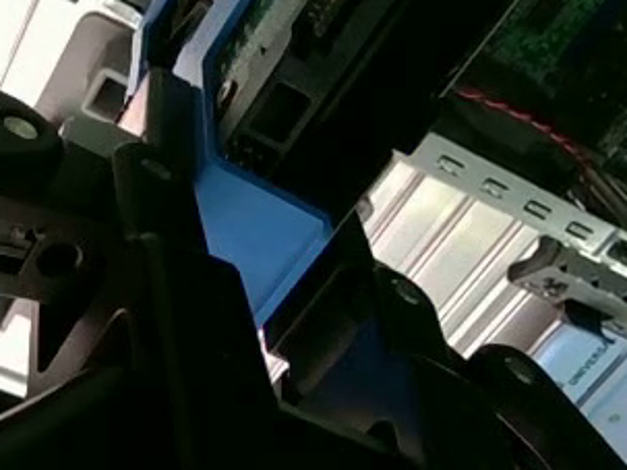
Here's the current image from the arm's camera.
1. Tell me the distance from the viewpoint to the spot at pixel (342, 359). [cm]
12.5 centimeters.
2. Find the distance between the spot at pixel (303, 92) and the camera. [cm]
It's 12.7 centimeters away.
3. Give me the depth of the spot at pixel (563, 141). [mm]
Its depth is about 343 millimeters.
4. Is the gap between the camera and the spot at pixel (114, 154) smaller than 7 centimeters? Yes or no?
no
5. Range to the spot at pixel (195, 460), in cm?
Depth: 7.2 centimeters.
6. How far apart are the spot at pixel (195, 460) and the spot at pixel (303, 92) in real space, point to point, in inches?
Just about 2.7 inches.
